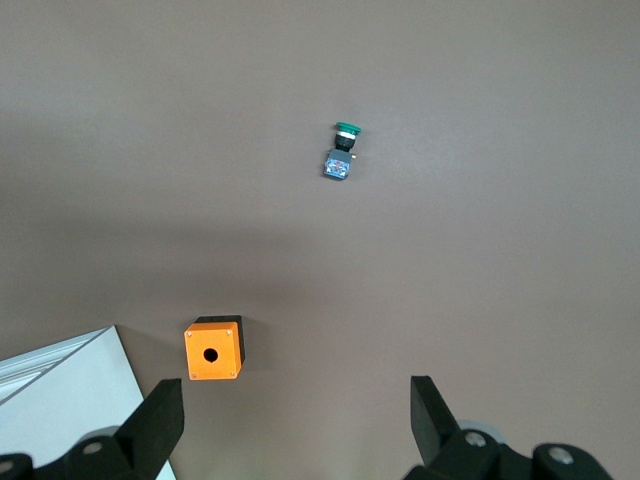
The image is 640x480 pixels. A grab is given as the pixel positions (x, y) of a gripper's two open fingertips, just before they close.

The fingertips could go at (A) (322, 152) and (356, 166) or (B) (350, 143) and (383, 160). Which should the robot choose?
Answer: A

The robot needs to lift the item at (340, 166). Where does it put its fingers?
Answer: [[325, 146], [359, 157]]

